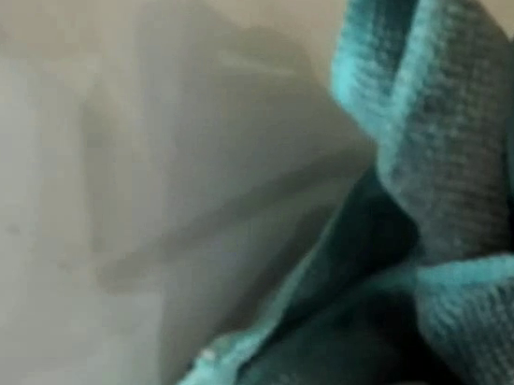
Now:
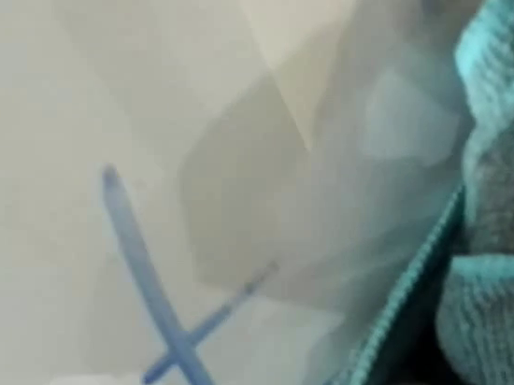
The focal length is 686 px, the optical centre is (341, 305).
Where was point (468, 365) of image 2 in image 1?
moved
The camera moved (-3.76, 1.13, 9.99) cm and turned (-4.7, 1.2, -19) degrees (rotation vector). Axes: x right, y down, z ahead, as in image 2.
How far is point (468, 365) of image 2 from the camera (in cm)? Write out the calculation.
Match in image 1: it moved, so can't triangulate
Estimated depth ≈ 13.6 cm
